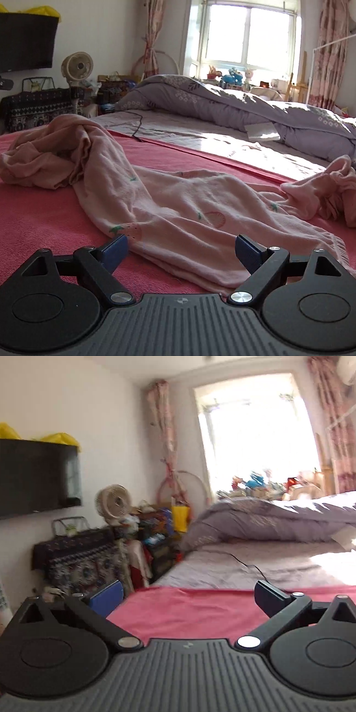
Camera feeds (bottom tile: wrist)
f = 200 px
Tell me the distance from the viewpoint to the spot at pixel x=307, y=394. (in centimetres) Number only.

176

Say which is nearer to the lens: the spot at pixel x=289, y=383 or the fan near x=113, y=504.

fan near x=113, y=504

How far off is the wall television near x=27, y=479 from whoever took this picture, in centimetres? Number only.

107

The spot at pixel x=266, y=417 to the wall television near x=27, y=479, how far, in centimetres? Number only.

318

